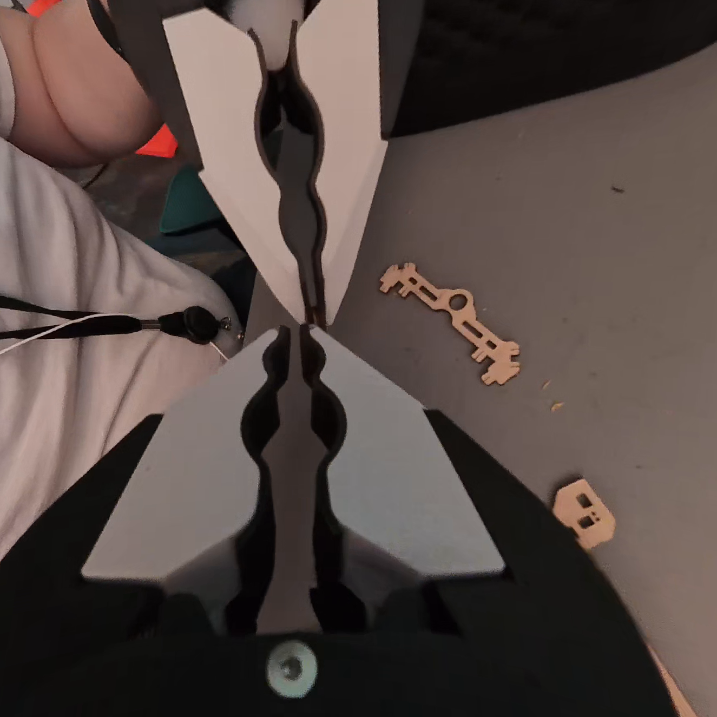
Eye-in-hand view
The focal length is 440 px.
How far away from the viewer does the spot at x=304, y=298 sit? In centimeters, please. 15.4 cm.
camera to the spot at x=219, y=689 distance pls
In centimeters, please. 4.6 cm.
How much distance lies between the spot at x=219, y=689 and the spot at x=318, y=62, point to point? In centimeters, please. 15.1 cm.
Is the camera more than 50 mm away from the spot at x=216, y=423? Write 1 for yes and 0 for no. 1
